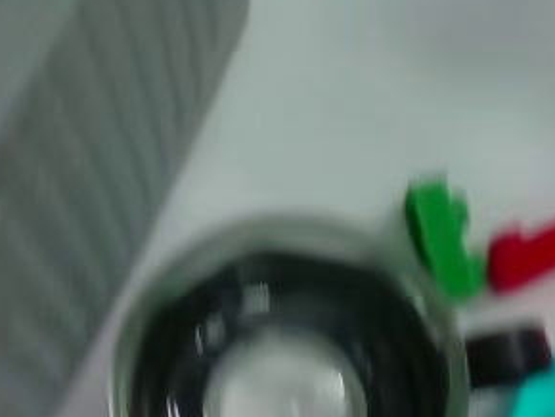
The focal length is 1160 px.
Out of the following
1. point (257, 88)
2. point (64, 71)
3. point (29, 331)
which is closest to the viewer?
point (64, 71)

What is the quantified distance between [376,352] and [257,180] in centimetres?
5.6

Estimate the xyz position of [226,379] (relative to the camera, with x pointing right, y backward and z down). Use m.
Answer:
(-0.012, -0.287, 0.042)

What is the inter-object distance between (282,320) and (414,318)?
0.040 metres

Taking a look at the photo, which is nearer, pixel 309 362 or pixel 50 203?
pixel 50 203

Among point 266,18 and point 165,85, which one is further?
point 266,18

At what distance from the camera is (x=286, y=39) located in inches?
12.51

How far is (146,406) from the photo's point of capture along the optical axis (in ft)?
0.846

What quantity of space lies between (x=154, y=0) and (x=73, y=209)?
4.2cm

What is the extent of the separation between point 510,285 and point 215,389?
76 mm

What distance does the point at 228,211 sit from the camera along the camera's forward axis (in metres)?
0.302

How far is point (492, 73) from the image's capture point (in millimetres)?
315

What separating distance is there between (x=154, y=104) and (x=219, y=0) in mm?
35

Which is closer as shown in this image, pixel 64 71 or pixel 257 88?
pixel 64 71

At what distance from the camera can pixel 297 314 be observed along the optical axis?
0.286 meters

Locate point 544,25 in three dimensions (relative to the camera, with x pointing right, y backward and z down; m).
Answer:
(0.073, -0.320, -0.050)

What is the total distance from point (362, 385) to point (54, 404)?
73 mm

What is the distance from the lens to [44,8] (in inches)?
5.94

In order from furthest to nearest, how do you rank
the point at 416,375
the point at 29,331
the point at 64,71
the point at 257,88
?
the point at 257,88, the point at 416,375, the point at 29,331, the point at 64,71

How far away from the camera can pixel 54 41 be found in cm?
15.1

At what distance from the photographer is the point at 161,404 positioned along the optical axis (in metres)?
0.269

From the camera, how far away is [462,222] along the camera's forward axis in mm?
292

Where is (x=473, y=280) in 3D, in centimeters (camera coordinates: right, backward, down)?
(4.8, -28.7, 1.8)
